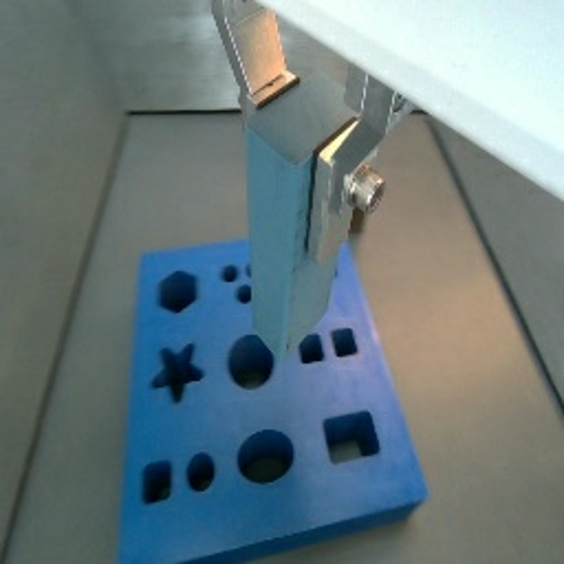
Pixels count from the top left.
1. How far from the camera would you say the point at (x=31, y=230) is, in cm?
Approximately 37.2 centimeters.
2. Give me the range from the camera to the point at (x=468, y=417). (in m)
Looks like 0.342 meters.
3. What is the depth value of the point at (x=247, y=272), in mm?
That's 369 millimeters.
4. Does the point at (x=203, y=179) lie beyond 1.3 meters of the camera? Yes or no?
no
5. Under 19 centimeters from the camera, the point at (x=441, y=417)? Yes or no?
no
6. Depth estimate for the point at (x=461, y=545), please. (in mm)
Depth: 288 millimeters.
